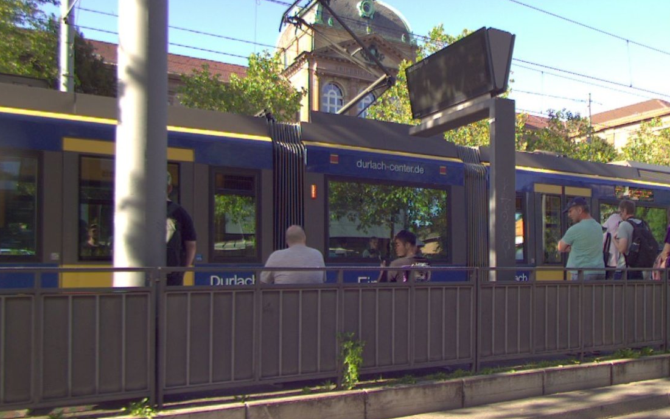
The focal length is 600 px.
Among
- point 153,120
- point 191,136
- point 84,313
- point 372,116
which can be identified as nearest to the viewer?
point 84,313

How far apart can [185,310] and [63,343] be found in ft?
2.60

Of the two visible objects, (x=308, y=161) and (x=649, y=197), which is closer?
(x=308, y=161)

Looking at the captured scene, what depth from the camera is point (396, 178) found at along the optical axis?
9568mm

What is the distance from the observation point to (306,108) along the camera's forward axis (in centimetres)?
943

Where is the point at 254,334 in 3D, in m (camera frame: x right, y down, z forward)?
(-0.60, 0.90, 4.52)

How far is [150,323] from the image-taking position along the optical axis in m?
4.26

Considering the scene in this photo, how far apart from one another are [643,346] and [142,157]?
5.63 m

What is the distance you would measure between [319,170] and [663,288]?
489 cm

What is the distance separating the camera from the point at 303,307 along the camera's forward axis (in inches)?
187

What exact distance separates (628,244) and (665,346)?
1.23 m

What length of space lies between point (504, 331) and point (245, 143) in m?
4.50

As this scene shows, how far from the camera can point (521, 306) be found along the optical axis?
5.74 meters

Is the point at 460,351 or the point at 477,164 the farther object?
the point at 477,164

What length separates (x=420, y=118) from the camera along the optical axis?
25.0 ft

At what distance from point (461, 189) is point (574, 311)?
4330 mm

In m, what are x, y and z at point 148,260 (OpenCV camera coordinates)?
(-1.35, 0.36, 4.47)

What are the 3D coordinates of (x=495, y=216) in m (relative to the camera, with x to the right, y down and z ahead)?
(1.71, 0.07, 6.25)

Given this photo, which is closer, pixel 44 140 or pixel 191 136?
pixel 44 140

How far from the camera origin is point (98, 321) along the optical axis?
4.10 metres

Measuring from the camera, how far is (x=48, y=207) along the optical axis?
7357mm

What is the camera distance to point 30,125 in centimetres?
735

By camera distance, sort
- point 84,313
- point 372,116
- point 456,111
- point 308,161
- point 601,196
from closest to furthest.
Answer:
1. point 84,313
2. point 456,111
3. point 308,161
4. point 372,116
5. point 601,196
